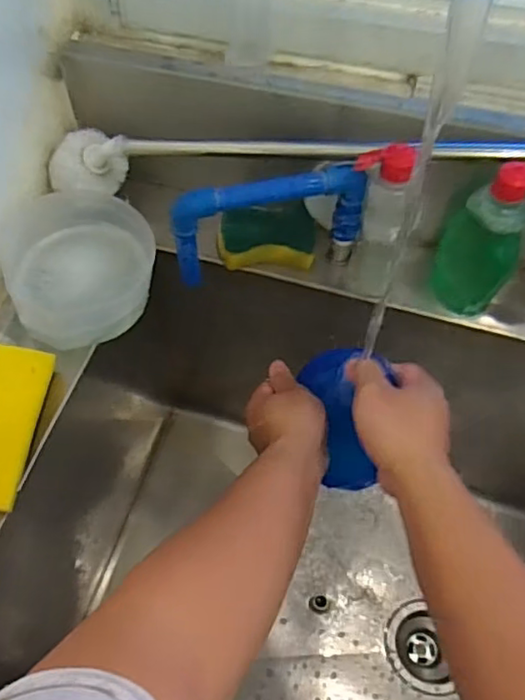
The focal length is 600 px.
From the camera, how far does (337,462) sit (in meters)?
0.510

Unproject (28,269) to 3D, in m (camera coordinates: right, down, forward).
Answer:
(-0.238, -0.081, 0.591)

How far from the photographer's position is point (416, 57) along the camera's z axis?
2.037ft

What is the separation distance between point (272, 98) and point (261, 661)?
2.219 feet

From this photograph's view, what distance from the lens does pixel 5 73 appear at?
54.4cm

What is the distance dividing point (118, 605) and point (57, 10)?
59.5 cm

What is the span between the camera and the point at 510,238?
54.8 centimetres

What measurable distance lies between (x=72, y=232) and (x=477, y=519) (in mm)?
467

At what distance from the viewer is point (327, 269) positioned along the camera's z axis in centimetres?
65.4

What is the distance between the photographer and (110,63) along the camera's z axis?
22.98 inches

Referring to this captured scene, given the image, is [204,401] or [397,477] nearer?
[397,477]

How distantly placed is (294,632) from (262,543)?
0.510 meters

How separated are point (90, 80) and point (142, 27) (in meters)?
0.091

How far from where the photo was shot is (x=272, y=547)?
1.193ft

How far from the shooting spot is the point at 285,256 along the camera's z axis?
0.626 metres

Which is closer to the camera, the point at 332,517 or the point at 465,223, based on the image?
the point at 465,223

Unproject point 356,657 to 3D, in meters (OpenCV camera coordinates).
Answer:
(0.121, 0.409, 0.788)

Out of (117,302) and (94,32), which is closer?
(117,302)

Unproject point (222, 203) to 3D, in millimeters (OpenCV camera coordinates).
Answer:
(-38, -128, 540)

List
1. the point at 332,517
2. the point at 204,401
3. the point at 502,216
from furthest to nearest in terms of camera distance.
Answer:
the point at 204,401 → the point at 332,517 → the point at 502,216

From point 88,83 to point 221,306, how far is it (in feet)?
1.560

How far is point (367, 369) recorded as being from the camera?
1.564 ft

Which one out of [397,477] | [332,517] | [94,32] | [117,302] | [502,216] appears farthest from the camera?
[332,517]
